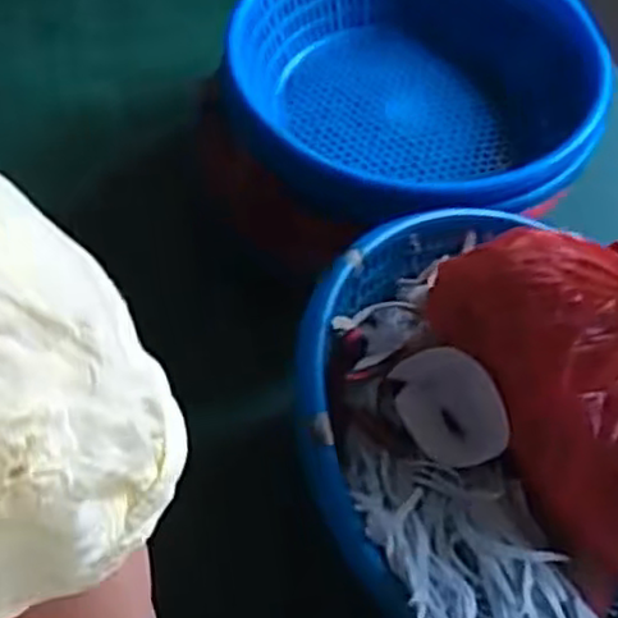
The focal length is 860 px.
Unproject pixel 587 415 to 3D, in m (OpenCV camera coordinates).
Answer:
(0.249, 0.097, 0.798)

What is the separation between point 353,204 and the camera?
1.20 meters

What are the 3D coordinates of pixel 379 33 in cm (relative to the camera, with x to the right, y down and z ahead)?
(11.4, -46.2, 149.0)

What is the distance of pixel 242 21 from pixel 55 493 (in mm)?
1248

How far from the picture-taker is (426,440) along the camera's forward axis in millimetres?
1001

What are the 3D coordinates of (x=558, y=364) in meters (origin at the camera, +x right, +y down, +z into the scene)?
(0.226, 0.052, 0.811)

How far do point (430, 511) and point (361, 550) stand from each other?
0.347ft

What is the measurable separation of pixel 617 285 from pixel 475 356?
0.505 ft

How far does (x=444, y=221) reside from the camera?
1.06m

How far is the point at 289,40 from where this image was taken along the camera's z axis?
4.642ft

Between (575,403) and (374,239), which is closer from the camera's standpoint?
(575,403)

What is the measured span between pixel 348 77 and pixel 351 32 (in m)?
0.07

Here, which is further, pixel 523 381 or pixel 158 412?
pixel 523 381

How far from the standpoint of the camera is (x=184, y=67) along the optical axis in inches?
59.15

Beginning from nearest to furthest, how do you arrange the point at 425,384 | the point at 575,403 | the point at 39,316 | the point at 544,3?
the point at 39,316 → the point at 575,403 → the point at 425,384 → the point at 544,3

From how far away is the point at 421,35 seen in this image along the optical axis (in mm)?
1499

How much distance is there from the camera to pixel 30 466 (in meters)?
0.17

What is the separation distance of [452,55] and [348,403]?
0.78 metres

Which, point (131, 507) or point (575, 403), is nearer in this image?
point (131, 507)

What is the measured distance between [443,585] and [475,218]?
0.47m

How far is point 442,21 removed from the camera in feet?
4.86

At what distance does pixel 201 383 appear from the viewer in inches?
52.51

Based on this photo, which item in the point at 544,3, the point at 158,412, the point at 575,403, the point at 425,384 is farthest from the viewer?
the point at 544,3
